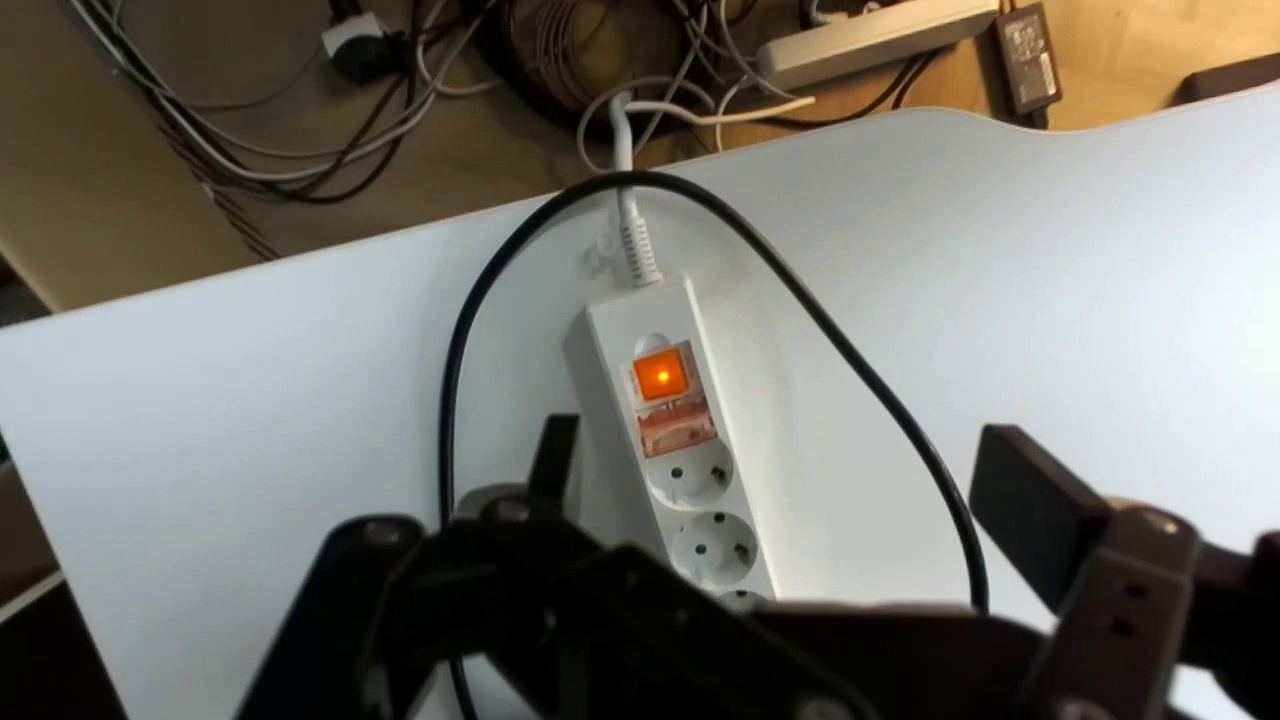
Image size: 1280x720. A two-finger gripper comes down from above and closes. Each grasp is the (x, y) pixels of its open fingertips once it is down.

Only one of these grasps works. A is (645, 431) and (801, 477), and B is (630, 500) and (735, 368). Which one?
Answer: B

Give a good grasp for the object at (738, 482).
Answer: [[586, 380], [753, 420]]

